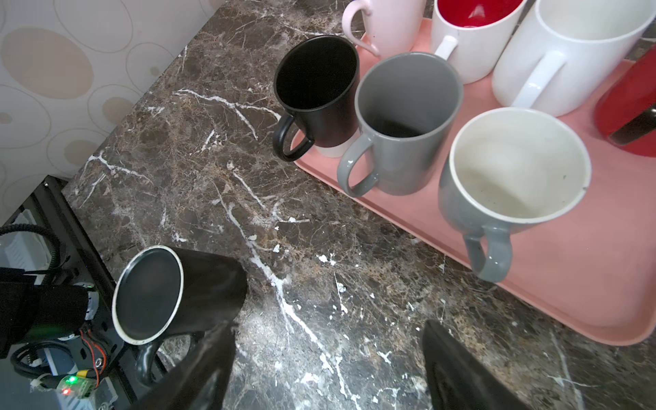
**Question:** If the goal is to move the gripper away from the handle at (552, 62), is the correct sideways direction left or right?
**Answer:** left

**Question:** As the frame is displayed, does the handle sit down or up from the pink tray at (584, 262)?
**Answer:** up

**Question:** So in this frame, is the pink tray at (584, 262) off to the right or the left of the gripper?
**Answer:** right

